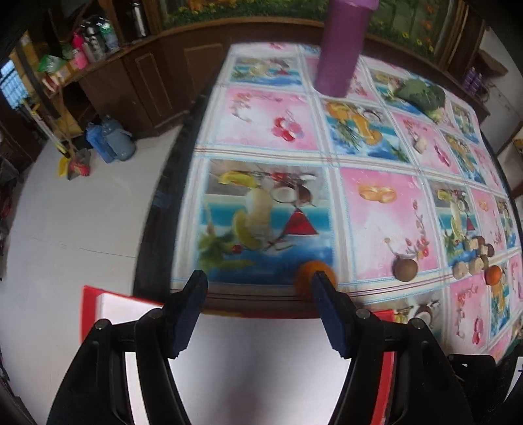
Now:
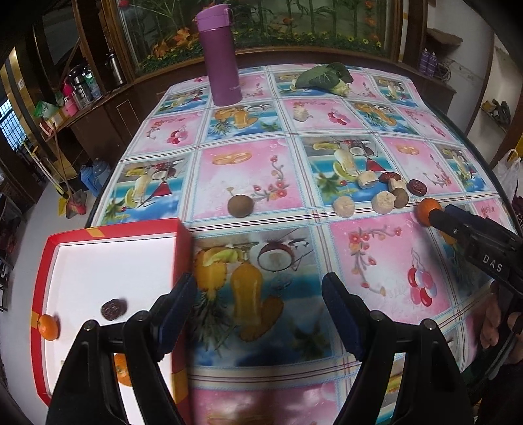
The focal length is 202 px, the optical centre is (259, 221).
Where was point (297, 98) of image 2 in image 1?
[402, 113]
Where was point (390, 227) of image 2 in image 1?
[474, 286]
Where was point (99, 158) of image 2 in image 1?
[110, 116]
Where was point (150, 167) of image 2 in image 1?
[262, 175]
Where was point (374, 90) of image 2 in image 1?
[451, 117]
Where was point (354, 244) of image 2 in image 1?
[459, 302]
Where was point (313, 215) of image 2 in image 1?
[443, 277]
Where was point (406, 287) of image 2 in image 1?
[472, 332]
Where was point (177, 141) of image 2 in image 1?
[291, 138]
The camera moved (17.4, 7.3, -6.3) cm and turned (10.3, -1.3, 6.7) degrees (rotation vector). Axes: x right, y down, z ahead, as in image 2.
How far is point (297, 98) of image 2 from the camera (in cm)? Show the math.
Match in image 1: (402, 113)
Lens distortion: too large to triangulate
Depth by eye ~ 36.0 cm
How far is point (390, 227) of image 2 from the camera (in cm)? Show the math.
Match in image 1: (474, 286)
Lens distortion: too large to triangulate
Depth by eye ~ 18.6 cm
